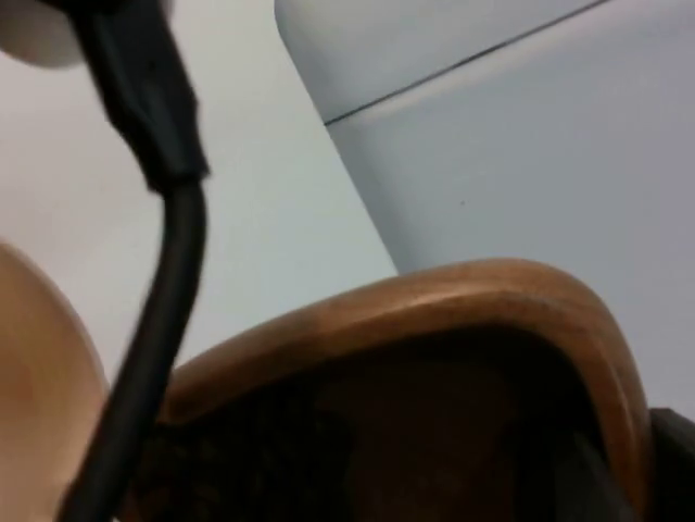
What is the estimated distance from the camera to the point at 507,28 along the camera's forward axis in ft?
1.60

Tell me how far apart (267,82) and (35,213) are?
0.24 metres

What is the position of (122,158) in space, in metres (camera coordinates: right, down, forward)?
(-0.146, -0.080, 0.435)

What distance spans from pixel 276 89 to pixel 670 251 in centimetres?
34.1

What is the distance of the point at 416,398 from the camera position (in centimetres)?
12.0

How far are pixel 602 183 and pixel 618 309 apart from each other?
0.387ft

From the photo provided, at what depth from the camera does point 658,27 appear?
438mm

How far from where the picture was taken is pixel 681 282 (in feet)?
1.72

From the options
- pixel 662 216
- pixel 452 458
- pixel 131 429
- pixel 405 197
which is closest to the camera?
pixel 131 429

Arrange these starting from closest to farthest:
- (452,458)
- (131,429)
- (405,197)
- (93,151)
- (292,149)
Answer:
1. (131,429)
2. (452,458)
3. (93,151)
4. (292,149)
5. (405,197)

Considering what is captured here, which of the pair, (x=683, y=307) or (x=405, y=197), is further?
(x=405, y=197)

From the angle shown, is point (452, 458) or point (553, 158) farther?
point (553, 158)

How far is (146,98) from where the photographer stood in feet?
0.26

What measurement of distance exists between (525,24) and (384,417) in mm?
432

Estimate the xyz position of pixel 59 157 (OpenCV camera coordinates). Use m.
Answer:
(-0.173, -0.074, 0.403)

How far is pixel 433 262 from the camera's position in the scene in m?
0.65

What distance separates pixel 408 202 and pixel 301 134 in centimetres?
12.4

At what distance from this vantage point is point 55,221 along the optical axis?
1.294 feet

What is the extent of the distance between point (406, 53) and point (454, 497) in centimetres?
47.2

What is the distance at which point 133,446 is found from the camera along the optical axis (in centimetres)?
7.6

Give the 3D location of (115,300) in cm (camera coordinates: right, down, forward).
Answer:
(-14.3, 1.3, 41.4)

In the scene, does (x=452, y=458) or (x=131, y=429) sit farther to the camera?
(x=452, y=458)

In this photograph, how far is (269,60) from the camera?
1.825 feet
